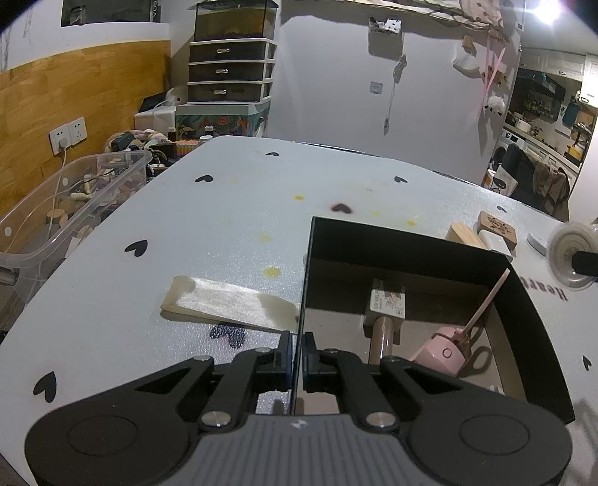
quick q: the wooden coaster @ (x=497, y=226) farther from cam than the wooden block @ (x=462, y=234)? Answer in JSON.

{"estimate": true}

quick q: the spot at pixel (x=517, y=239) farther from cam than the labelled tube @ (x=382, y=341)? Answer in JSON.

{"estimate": true}

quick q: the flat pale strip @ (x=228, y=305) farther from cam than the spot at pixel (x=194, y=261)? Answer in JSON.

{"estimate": false}

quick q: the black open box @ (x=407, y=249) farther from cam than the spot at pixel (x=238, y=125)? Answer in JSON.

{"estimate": false}

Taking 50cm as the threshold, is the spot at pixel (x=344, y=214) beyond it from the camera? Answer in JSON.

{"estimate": false}

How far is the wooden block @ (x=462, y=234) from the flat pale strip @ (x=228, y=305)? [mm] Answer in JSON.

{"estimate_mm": 302}

